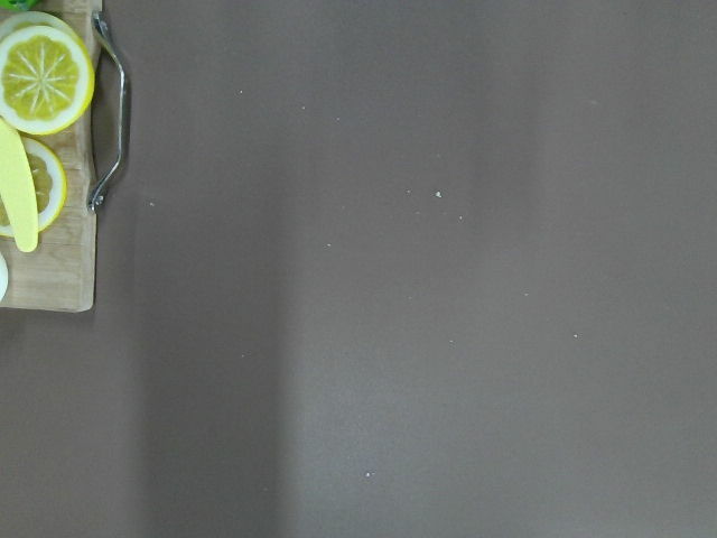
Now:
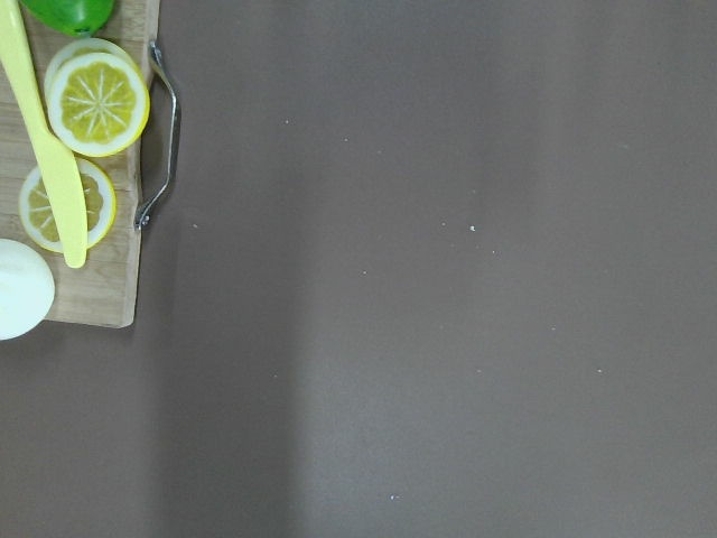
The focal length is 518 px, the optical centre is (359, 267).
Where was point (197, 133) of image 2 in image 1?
[149, 108]
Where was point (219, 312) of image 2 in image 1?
[180, 292]
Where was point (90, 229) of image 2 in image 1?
[40, 211]
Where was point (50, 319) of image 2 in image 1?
[6, 306]
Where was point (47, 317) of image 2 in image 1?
[2, 304]
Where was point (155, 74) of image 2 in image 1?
[101, 47]
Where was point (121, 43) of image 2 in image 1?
[63, 15]
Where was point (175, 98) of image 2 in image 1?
[123, 71]
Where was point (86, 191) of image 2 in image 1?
[34, 171]
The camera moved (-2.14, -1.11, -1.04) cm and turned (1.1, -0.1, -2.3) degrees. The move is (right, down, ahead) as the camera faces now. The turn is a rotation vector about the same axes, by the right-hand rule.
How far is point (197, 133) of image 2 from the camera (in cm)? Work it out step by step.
Same point in image 1: (149, 108)
Lens distortion: small
With the camera's turn undone = (149, 108) rotated by (-1.1, 0.1, 2.3) degrees = (158, 111)
Shift in x = 158 - 197 = -39 px
Pixels from centre = 158 - 359 = -201 px
Depth = (focal length · move right - pixels from centre · move ahead) / shift = (518 · (-2.14) - (-201) · (-1.04)) / (-39) = (-1108.52 - 209.04) / (-39) = -1317.56 / (-39) = 33.8 cm
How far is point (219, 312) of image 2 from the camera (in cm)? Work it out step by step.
Same point in image 1: (180, 292)
Lens distortion: small
With the camera's turn undone = (180, 292) rotated by (-1.1, 0.1, 2.3) degrees = (180, 295)
Shift in x = 180 - 219 = -39 px
Pixels from centre = 180 - 359 = -179 px
Depth = (focal length · move right - pixels from centre · move ahead) / shift = (518 · (-2.14) - (-179) · (-1.04)) / (-39) = (-1108.52 - 186.16) / (-39) = -1294.68 / (-39) = 33.2 cm
